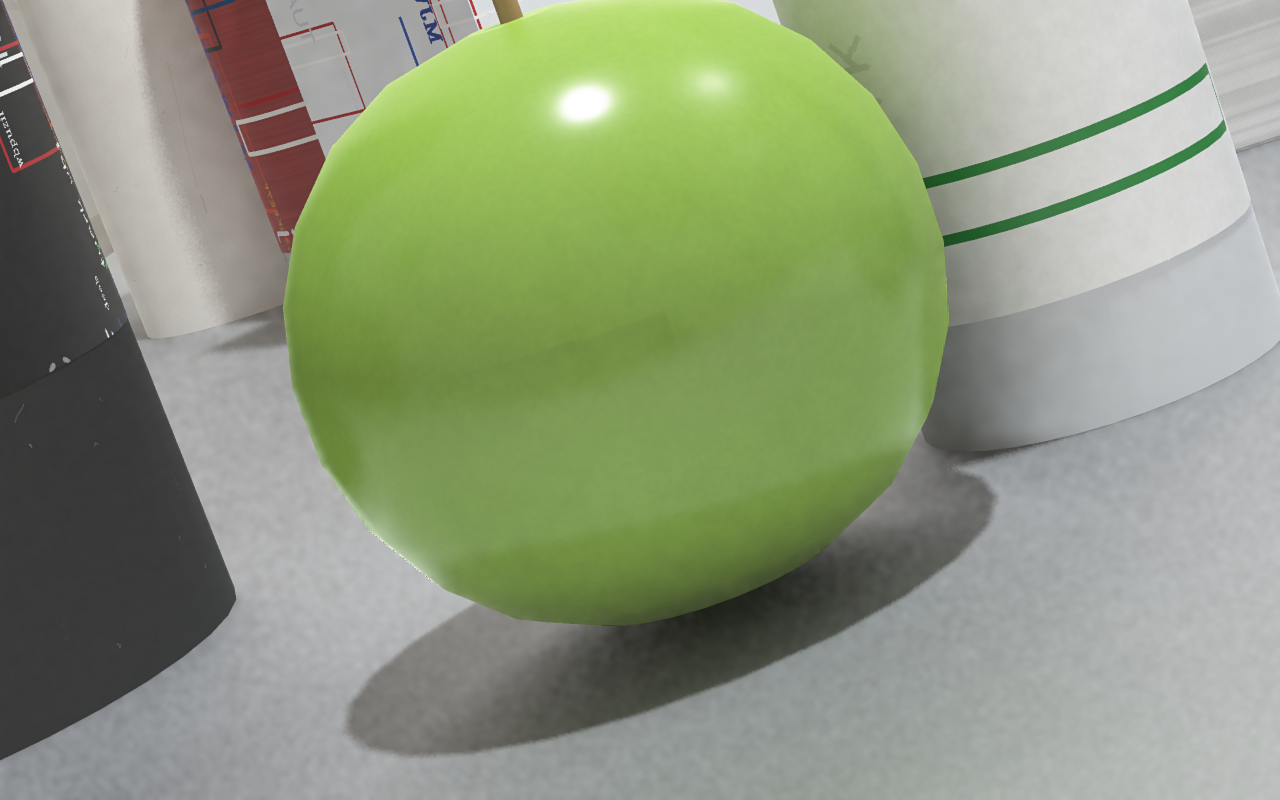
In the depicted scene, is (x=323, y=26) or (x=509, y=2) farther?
(x=323, y=26)

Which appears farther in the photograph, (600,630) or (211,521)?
(211,521)

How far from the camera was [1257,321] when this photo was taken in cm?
33.3

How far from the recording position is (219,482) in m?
0.49

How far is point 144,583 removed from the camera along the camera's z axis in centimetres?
37.3

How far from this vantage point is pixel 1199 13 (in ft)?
1.48

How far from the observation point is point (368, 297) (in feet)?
0.95

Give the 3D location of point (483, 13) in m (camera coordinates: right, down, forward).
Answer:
(-0.027, -0.067, 0.514)

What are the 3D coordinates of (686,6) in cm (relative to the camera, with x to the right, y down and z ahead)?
(0.5, -4.0, 30.1)

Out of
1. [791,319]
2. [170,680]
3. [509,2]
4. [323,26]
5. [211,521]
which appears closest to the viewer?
[791,319]

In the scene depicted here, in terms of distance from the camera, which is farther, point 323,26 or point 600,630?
point 323,26

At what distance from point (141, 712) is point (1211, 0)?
19.9 centimetres

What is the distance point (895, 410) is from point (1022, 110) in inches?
1.68

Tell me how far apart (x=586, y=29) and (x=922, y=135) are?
0.156ft

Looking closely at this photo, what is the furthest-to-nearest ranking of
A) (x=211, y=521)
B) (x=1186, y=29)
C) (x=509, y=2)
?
(x=211, y=521), (x=1186, y=29), (x=509, y=2)

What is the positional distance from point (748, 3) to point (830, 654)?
0.927ft

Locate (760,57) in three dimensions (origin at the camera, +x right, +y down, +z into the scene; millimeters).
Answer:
(12, -34, 294)

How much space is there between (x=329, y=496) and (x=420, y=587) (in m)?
0.08

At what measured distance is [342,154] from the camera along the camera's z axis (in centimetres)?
30.0

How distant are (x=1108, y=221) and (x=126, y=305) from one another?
0.52 metres

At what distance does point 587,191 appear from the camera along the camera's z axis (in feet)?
0.92

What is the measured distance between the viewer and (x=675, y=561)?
0.957 feet

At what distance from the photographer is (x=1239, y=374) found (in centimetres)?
32.9
